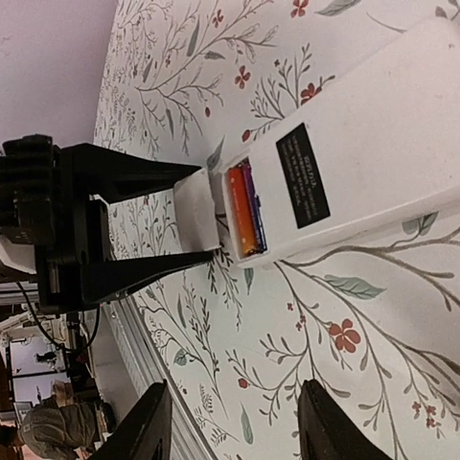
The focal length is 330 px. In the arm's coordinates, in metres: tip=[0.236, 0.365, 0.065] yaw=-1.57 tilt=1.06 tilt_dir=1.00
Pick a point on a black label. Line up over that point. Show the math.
Black label: pixel (308, 196)
Going straight down, the gripper lands at: (344, 356)
Error right in the image: about 0.000 m
Error up in the image: about 0.064 m
Image right, in the arm's axes = (cos(yaw), sin(yaw)) = (cos(-1.57), sin(-1.57)) = (0.001, -1.000)
Image up, in the arm's axes = (-sin(yaw), cos(yaw)) = (1.000, 0.001)
Move = error right * image right + error up * image up = 0.000 * (0.001, -1.000) + 0.064 * (1.000, 0.001) = (0.064, 0.000) m
Target = tip + move = (0.236, 0.365) + (0.064, 0.000) = (0.300, 0.365) m
Distance to move = sqrt(0.064^2 + 0.000^2) = 0.064 m
Lined up to begin with (within 0.02 m)? 0.064 >= 0.02, so no
